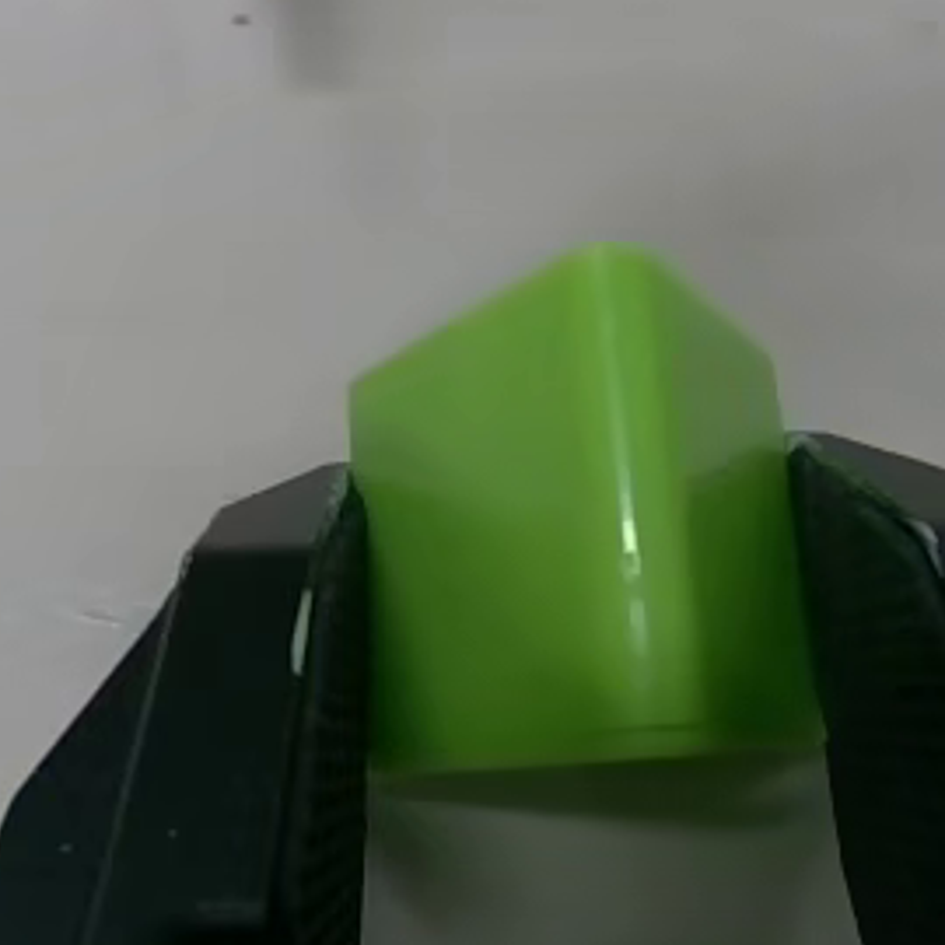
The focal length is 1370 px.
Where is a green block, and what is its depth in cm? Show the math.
Location: (568, 453)
Endpoints: (561, 259), (596, 762)
Size in the image = √((596 − 561)² + (762 − 259)²) = 504 px
True size ≈ 3.0 cm
Distance = focal length × true size ÷ size in the image = 1370 × 3.0 ÷ 504 = 8.2 cm
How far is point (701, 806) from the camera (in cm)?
9.3
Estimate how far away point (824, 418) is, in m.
0.101
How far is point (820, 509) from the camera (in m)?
0.087
